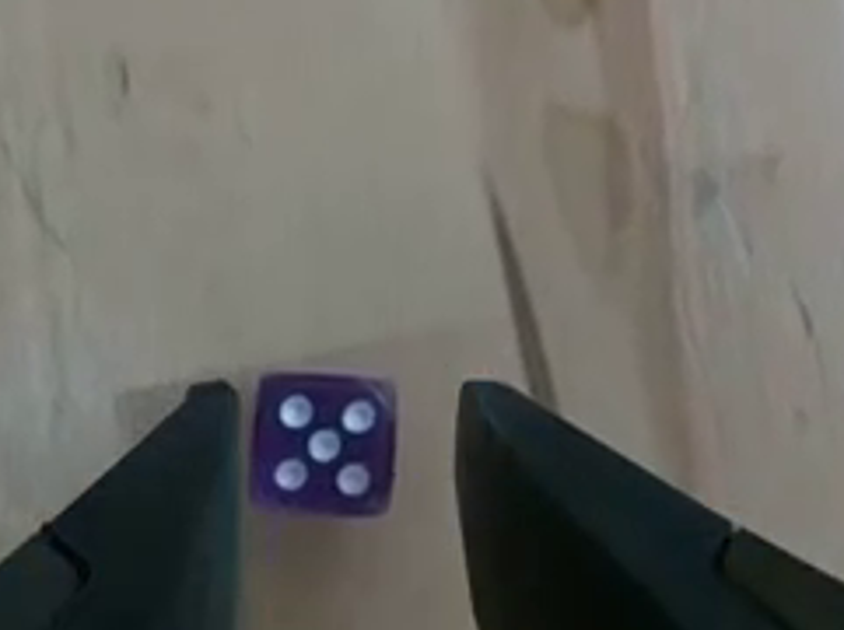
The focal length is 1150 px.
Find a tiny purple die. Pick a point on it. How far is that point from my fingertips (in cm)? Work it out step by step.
Where the fingertips would meet: pixel (379, 450), depth ≈ 10.9 cm
Tiny purple die: pixel (323, 432), depth ≈ 11.0 cm
Ahead = object depth − fingertip depth = 11.0 − 10.9 = 0.1 cm
Right of the fingertips ≈ -0.5 cm
Down from the fingertips ≈ -0.1 cm
Straight-line distance = √(ahead² + right² + down²) = √(0.1² + (-0.5)² + (-0.1)²) = 0.5 cm
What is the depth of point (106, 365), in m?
0.12
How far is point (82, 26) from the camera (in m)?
0.13
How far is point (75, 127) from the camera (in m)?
0.13
